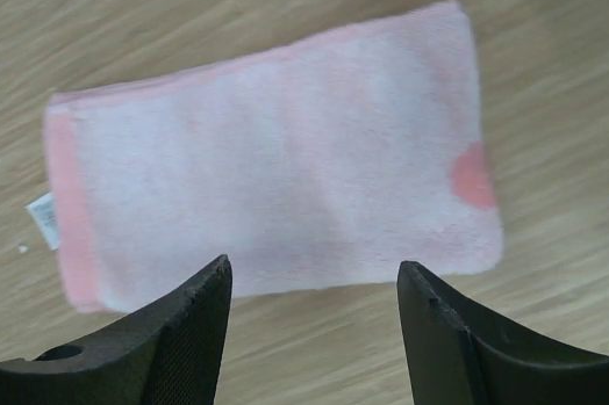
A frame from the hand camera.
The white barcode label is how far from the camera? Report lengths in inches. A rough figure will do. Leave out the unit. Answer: 11
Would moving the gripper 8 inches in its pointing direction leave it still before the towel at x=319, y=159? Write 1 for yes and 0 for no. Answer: 0
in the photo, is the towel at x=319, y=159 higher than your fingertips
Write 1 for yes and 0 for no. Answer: 1
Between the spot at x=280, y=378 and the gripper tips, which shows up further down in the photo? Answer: the spot at x=280, y=378
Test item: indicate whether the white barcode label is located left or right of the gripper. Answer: left
